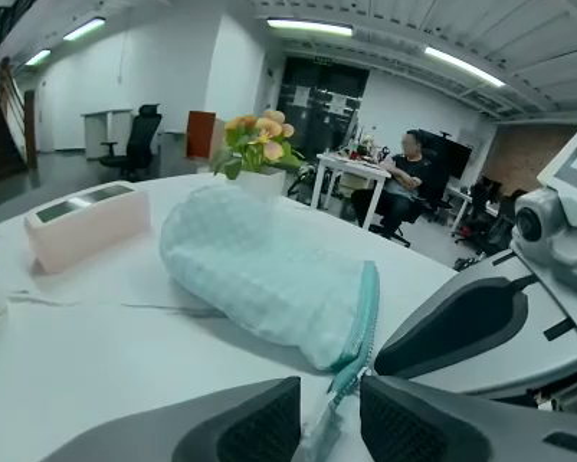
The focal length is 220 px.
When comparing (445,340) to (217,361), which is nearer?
(445,340)

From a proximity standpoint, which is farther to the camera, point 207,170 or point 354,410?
point 207,170

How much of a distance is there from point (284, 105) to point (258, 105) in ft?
2.335

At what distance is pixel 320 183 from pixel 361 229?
1506mm

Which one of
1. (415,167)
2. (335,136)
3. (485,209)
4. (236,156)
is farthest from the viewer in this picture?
(485,209)

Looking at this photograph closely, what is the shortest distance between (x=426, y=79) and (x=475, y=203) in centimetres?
266.5

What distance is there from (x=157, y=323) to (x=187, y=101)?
3530mm

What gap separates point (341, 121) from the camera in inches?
166.79

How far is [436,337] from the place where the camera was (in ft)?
0.309

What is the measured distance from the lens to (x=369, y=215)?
1777 millimetres

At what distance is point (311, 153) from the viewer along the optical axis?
4578mm

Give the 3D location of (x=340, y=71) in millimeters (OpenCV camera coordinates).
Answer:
(911, -3298, 3984)

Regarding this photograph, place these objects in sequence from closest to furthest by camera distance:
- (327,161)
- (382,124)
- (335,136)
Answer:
(327,161), (335,136), (382,124)

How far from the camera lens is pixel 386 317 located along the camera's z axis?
169 mm

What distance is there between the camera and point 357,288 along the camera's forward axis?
0.169 meters

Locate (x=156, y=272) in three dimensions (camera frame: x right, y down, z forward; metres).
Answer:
(-0.121, 0.034, 0.186)

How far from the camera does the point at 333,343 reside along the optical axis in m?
0.117

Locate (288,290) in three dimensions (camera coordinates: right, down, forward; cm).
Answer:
(-0.1, 4.1, 14.7)

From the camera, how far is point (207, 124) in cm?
284.5

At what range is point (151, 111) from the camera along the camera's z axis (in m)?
2.612

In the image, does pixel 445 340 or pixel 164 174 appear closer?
pixel 445 340

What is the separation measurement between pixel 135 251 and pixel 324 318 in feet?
0.666

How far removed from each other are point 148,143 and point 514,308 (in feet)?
11.161
